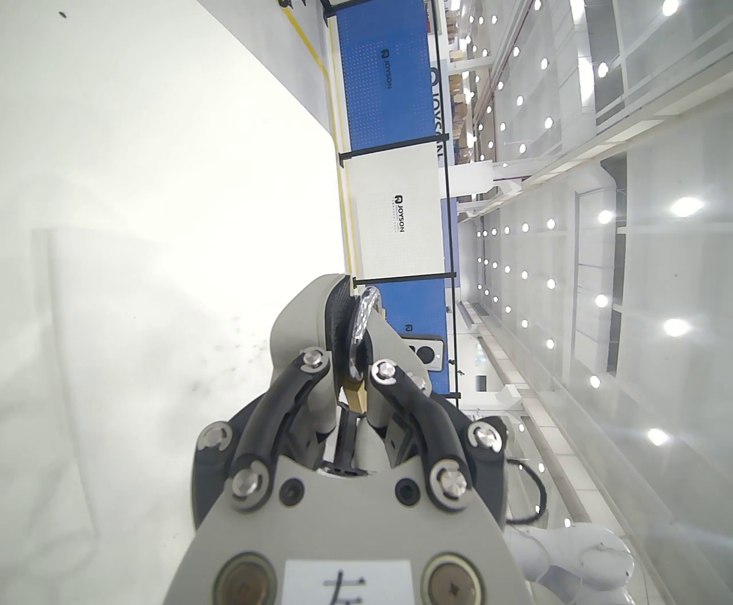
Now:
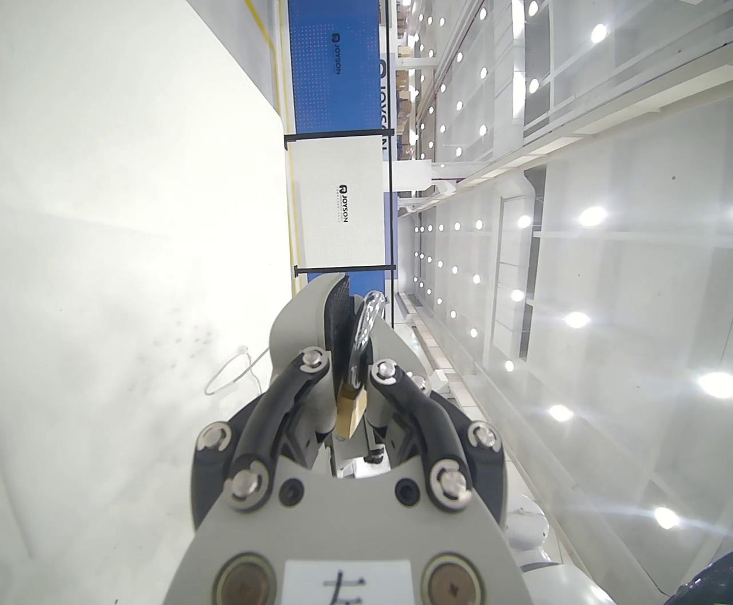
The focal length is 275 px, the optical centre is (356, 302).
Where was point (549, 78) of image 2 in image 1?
[619, 59]
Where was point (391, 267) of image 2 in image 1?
[452, 274]
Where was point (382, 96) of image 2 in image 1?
[435, 103]
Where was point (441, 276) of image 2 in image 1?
[509, 282]
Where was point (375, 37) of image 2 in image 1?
[424, 46]
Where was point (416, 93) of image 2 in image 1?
[471, 94]
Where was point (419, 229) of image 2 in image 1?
[482, 233]
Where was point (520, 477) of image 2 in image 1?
[608, 509]
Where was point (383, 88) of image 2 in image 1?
[436, 95]
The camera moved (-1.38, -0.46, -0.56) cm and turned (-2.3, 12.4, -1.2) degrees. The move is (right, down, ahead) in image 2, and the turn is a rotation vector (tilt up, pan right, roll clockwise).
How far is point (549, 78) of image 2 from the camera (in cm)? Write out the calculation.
In image 1: (619, 59)
Lens distortion: too large to triangulate
Depth ≈ 352.4 cm
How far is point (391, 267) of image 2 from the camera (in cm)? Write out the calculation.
In image 1: (452, 274)
Lens distortion: small
Without the rotation = (452, 274) rotated by (2.3, -12.4, 1.2) degrees = (390, 266)
Shift in x = 390 − 391 = -1 px, too small to triangulate
Depth ≈ 314.8 cm
